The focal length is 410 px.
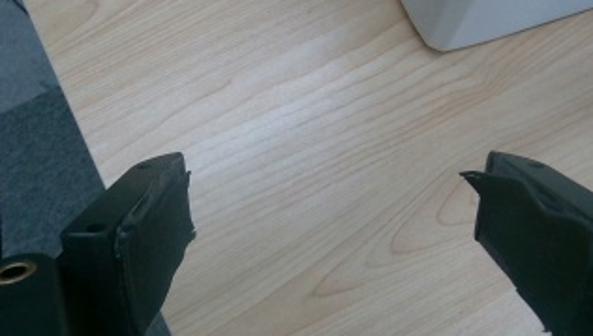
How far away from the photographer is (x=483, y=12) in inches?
8.37

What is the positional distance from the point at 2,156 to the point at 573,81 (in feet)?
3.603

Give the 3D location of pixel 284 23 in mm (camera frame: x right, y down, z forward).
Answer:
(-8, -91, 261)

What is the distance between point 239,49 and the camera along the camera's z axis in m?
0.256

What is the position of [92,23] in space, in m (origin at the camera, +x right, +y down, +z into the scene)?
(-0.131, -0.093, 0.266)

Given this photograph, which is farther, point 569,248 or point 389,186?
point 389,186

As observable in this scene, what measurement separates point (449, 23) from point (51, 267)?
0.217 m

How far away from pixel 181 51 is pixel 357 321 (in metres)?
0.190

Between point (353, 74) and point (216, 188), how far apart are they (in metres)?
0.106

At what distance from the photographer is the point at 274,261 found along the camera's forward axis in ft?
0.699

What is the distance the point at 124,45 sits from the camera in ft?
0.853

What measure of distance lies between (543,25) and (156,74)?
0.242 m

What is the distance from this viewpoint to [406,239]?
21.5 centimetres

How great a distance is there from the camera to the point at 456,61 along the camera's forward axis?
0.813 ft

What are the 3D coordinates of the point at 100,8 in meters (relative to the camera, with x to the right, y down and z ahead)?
(-0.127, -0.103, 0.270)

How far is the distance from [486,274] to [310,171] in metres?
0.108

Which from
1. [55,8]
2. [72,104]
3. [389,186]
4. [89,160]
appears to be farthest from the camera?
[89,160]

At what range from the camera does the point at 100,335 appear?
0.241 feet

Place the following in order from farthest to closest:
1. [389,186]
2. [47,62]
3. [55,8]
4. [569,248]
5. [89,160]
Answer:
[47,62]
[89,160]
[55,8]
[389,186]
[569,248]

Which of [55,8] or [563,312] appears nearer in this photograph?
[563,312]

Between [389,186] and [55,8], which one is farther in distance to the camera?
[55,8]

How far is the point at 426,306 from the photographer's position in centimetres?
20.3

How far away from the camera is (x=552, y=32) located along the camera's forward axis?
25.2 centimetres
